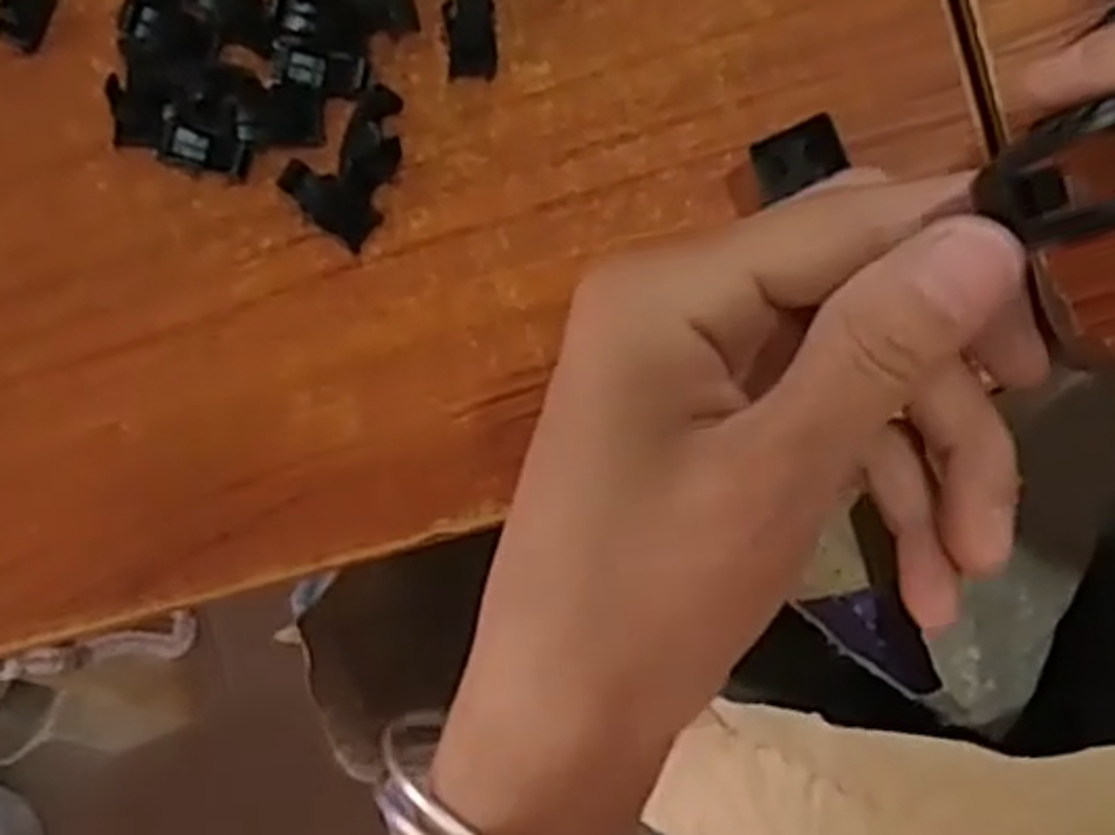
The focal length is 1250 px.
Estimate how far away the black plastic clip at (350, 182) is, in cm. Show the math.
Edges: (401, 98), (308, 222)
Actual span ≈ 3.8 cm
Apparent span = sqrt((401 - 308)^2 + (222 - 98)^2) = 155 px
Distance = focal length * actual span / apparent span = 1250 * 3.8 / 155 = 30.6 cm
